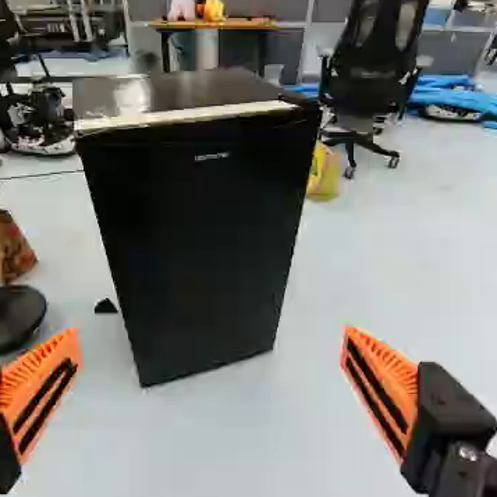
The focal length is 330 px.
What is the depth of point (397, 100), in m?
2.009
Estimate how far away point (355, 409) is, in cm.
96.2
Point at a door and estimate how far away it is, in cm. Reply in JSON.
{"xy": [198, 256], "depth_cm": 75.0}
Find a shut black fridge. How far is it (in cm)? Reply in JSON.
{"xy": [195, 201], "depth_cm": 65.7}
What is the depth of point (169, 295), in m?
0.802
